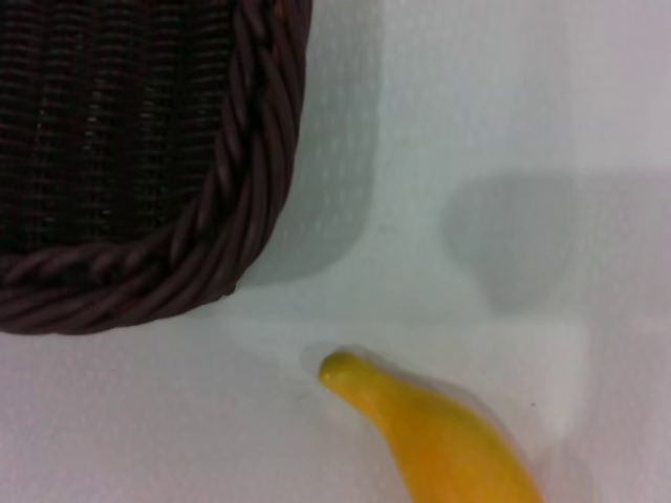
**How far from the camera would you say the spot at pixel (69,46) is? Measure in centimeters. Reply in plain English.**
From the lens, the spot at pixel (69,46) is about 24.7 cm away.

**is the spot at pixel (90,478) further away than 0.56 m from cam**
no

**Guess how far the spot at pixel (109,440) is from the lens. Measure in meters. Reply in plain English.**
In this image, the depth of the spot at pixel (109,440) is roughly 0.235 m.

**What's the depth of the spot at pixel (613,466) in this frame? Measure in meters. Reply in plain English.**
From the lens, the spot at pixel (613,466) is about 0.225 m away.

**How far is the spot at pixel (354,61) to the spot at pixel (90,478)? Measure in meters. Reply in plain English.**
The estimated distance from the spot at pixel (90,478) to the spot at pixel (354,61) is 0.191 m.

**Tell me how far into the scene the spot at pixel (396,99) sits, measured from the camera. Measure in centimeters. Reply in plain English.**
The depth of the spot at pixel (396,99) is 26.0 cm.

